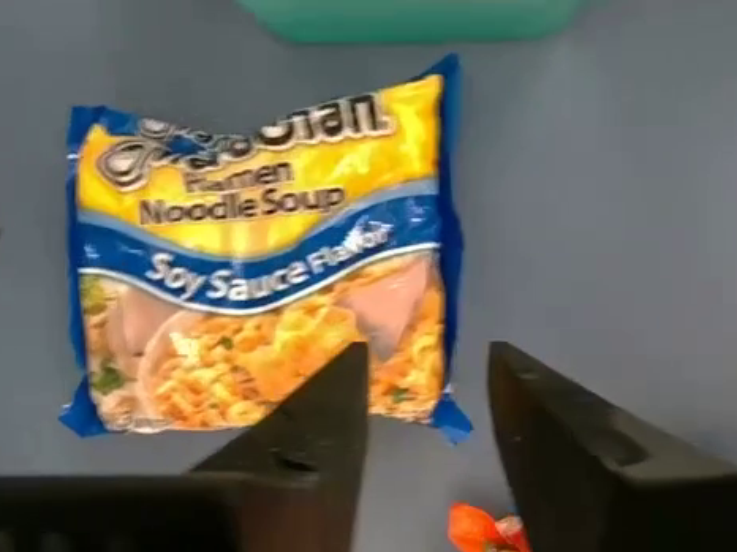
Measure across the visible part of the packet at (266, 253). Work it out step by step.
Physical size ≈ 12.9 cm
Opposite edges: (68, 260), (462, 248)
Apparent size = √((462 - 68)² + (260 - 248)²) = 394 px
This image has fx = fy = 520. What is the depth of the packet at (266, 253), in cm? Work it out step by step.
Distance = focal length × physical size / apparent size = 520 × 12.9 / 394 = 17.0 cm
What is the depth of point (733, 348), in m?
0.168
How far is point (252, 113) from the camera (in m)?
0.191
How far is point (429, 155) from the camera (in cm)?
15.2
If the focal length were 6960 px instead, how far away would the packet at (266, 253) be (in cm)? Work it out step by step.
Distance = focal length × physical size / apparent size = 6960 × 12.9 / 394 = 227.9 cm
